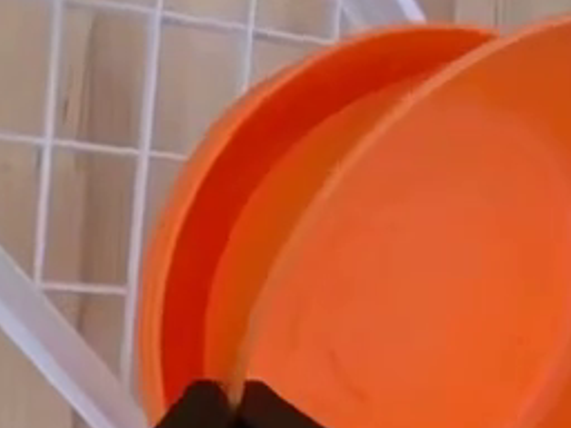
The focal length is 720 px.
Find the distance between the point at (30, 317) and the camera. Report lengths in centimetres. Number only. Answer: 16.4
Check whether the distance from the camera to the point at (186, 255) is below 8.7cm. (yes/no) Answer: No
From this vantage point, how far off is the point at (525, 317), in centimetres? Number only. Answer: 17.0
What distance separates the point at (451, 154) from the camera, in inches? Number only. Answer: 6.0
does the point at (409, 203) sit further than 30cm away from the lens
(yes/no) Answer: No
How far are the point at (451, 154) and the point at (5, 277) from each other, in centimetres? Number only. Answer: 10.2
